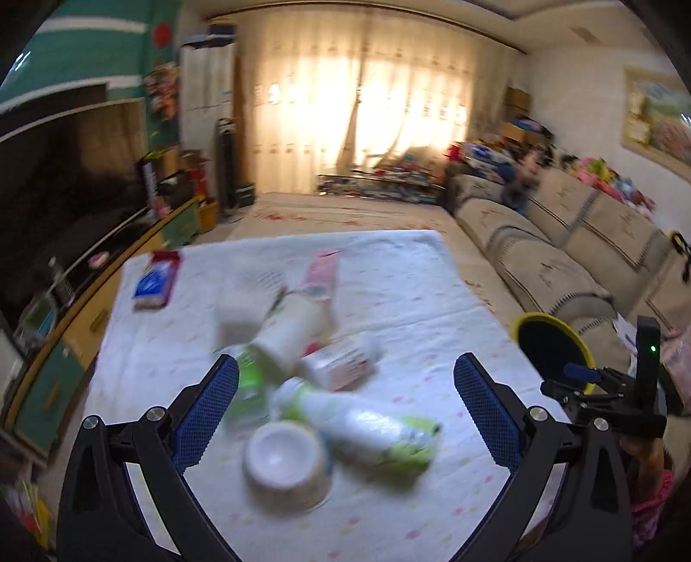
Question: Work out which of the blue-and-red packet at 156,281 and the red-and-white carton at 341,361 is closer to the camera.
[A] the blue-and-red packet
[B] the red-and-white carton
Answer: [B] the red-and-white carton

Question: how far away is the bin at 551,350 from the camera in this shot
[A] 22 cm
[B] 47 cm
Answer: [B] 47 cm

Question: What's the depth to the pink packet at 322,273?
[A] 37 cm
[B] 104 cm
[C] 62 cm
Answer: [A] 37 cm

Question: Pick the nearer of the upturned paper cup at 287,465 and the beige sofa at 562,242.
[A] the upturned paper cup
[B] the beige sofa
Answer: [A] the upturned paper cup

Question: Camera distance of the white-and-green bottle at 367,428?
[A] 20 cm
[B] 102 cm
[C] 34 cm
[D] 59 cm
Answer: [A] 20 cm

Question: Judging by depth only, is the white tablecloth at 410,303 nearer to the viewer than point 190,178?
[A] No
[B] Yes
Answer: [B] Yes

